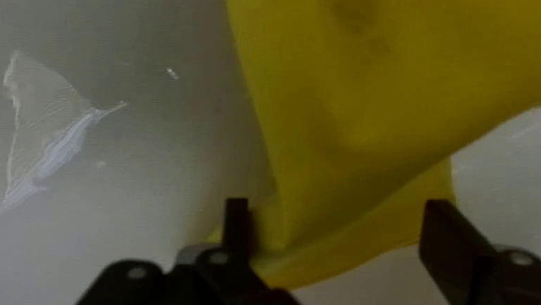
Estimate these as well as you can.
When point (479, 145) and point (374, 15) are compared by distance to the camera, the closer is point (374, 15).
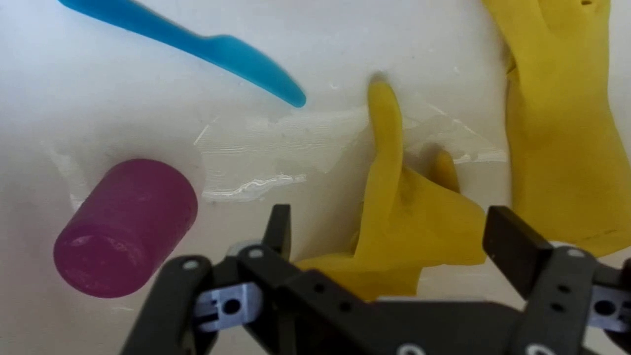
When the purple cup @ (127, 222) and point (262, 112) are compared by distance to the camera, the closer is the purple cup @ (127, 222).
